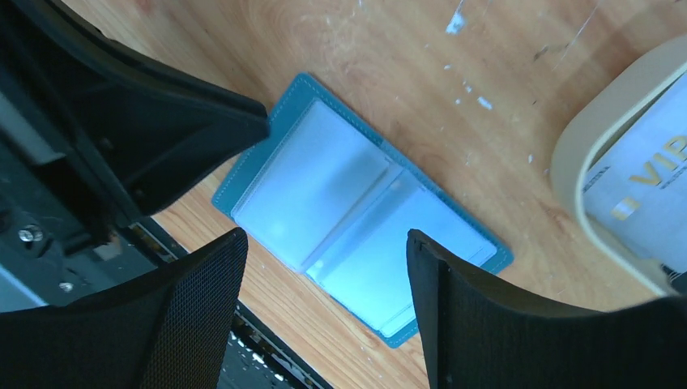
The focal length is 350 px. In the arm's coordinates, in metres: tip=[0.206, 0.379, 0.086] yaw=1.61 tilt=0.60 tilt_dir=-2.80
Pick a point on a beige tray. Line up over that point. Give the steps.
Beige tray: pixel (625, 99)
Spot straight below the gripper: (350, 197)
Offset right in the picture ~ 0.115 m
Offset up in the picture ~ 0.058 m
Picture right, in the arm's axes = (cos(yaw), sin(yaw)) = (cos(1.61), sin(1.61)) = (-0.039, 0.999)
Picture up, in the arm's axes = (-sin(yaw), cos(yaw)) = (-0.999, -0.039)
Move = offset right * picture right + offset up * picture up = 0.115 * (-0.039, 0.999) + 0.058 * (-0.999, -0.039) = (-0.062, 0.113) m
Target = tip + move = (0.206, 0.379) + (-0.062, 0.113) = (0.144, 0.492) m
Length of the move = sqrt((-0.062)**2 + 0.113**2) = 0.129 m
Lined up to begin with (within 0.02 m)? 0.129 >= 0.02, so no
